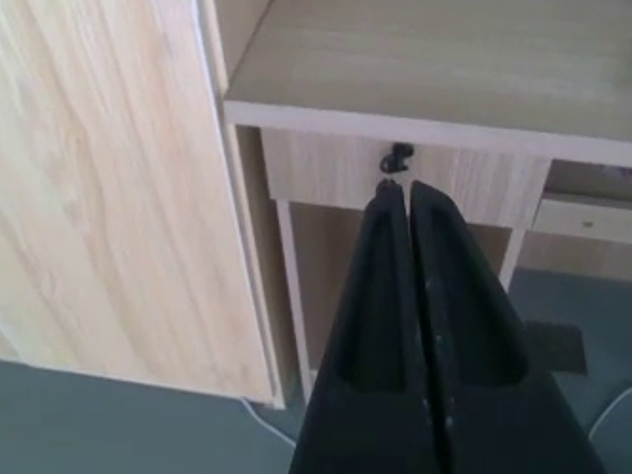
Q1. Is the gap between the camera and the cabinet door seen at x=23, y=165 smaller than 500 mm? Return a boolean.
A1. False

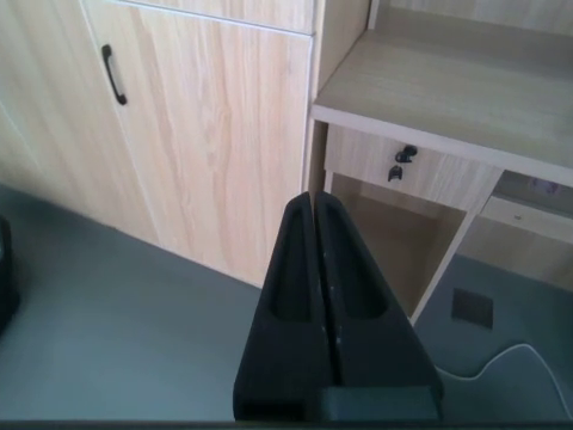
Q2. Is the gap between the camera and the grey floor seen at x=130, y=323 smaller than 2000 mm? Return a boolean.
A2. True

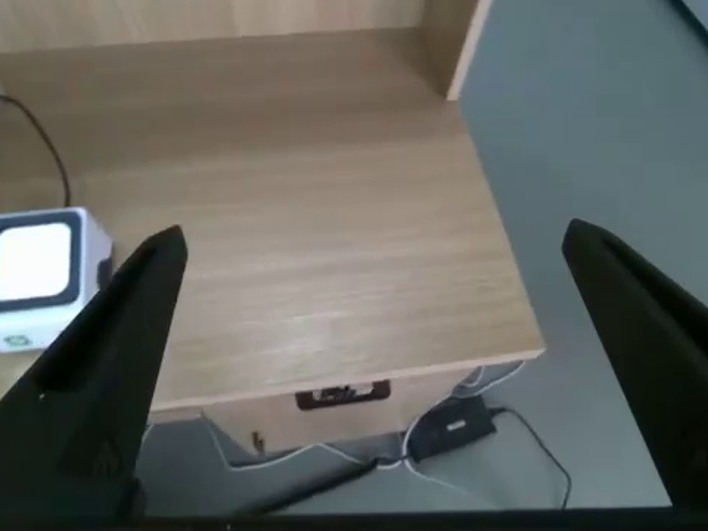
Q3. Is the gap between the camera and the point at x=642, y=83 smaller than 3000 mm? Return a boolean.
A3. True

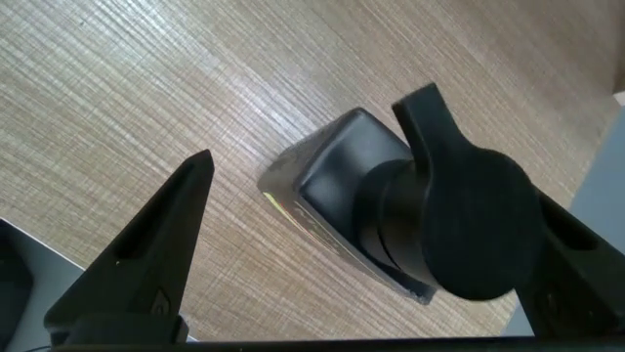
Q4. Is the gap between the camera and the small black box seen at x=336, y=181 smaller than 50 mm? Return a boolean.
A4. False

